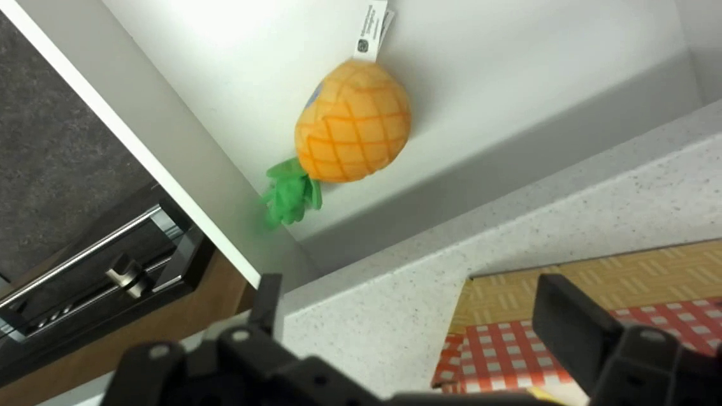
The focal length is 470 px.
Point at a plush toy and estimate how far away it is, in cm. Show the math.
Position in the image: (352, 129)
Edges: (297, 123), (365, 175)
Size in the image = √((365 - 297)² + (175 - 123)²) = 86 px
Actual size ≈ 6.1 cm
Distance = focal length × actual size / size in the image = 470 × 6.1 / 86 = 33.3 cm
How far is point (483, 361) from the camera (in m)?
0.215
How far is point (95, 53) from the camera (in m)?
0.342
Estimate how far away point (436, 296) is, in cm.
30.6
